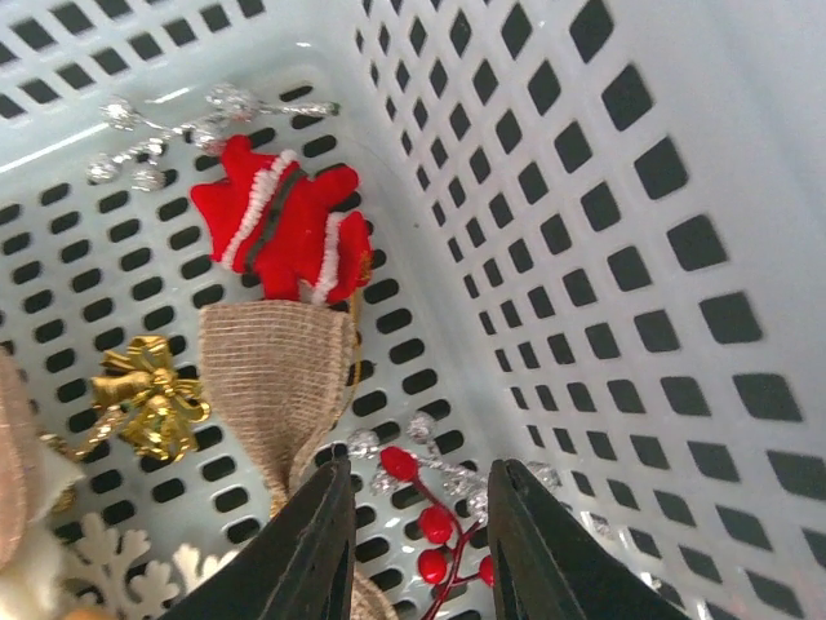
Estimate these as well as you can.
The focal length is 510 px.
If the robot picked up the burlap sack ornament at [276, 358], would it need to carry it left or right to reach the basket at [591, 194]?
right
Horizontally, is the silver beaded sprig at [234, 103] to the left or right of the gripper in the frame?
left
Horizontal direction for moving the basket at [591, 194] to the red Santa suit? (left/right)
left
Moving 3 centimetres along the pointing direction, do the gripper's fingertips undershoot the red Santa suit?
Yes
